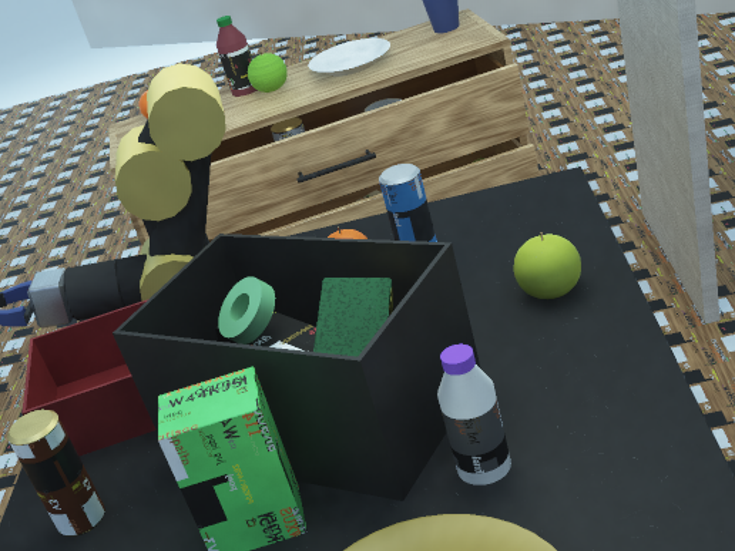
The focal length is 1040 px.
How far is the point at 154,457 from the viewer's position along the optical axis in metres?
1.15

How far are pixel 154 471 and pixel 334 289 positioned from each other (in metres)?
0.29

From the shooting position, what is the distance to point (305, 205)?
2034 mm

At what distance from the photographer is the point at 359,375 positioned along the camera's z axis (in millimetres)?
919

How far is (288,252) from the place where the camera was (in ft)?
3.80

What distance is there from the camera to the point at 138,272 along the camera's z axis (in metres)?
1.36

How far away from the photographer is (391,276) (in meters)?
1.11

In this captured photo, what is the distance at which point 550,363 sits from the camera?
1121mm

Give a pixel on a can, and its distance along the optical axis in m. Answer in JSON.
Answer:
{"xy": [56, 471], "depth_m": 1.020}

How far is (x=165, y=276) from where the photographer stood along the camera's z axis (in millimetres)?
1341

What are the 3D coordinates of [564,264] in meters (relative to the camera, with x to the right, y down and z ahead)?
(0.225, -0.013, 1.186)

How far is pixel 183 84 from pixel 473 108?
0.88 m

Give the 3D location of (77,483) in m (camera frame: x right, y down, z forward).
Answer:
(-0.295, 0.211, 1.040)
